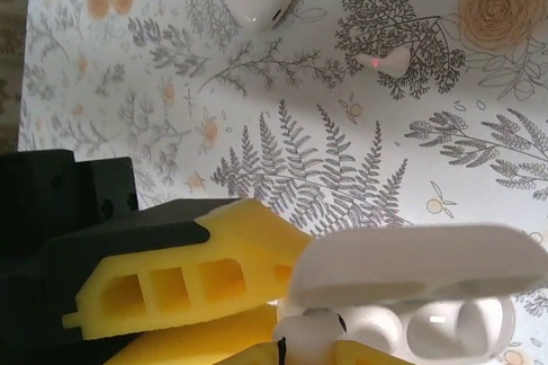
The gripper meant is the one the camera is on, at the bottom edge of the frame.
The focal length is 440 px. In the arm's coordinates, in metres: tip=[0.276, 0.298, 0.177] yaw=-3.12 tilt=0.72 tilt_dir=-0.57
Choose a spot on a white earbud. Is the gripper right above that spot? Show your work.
White earbud: at (310, 356)
Spot straight below the gripper: (307, 363)
Gap right in the picture ≈ 0.004 m
Gap up in the picture ≈ 0.004 m
Picture right, in the arm's axes = (cos(yaw), sin(yaw)) = (cos(-3.12), sin(-3.12)) = (-1.000, -0.022)
Picture up, in the arm's axes = (-sin(yaw), cos(yaw)) = (0.022, -1.000)
Move = gap right * picture right + gap up * picture up = 0.004 * (-1.000, -0.022) + 0.004 * (0.022, -1.000) = (-0.004, -0.004) m
New position = tip + move = (0.276, 0.298) + (-0.004, -0.004) = (0.272, 0.294) m
Length of the move = sqrt((-0.004)^2 + (-0.004)^2) = 0.006 m
Lined up (within 0.02 m)? 0.006 < 0.02, so yes
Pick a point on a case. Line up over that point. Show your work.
Case: at (458, 329)
Spot straight below the gripper: (307, 363)
Gap right in the picture ≈ 0.021 m
Gap up in the picture ≈ 0.001 m
Picture right, in the arm's axes = (cos(yaw), sin(yaw)) = (cos(-3.12), sin(-3.12)) = (-1.000, -0.022)
Picture up, in the arm's axes = (-sin(yaw), cos(yaw)) = (0.022, -1.000)
Move = gap right * picture right + gap up * picture up = 0.021 * (-1.000, -0.022) + 0.001 * (0.022, -1.000) = (-0.021, -0.001) m
New position = tip + move = (0.276, 0.298) + (-0.021, -0.001) = (0.255, 0.297) m
Length of the move = sqrt((-0.021)^2 + (-0.001)^2) = 0.021 m
Lined up to begin with (within 0.02 m)? 0.021 >= 0.02, so no
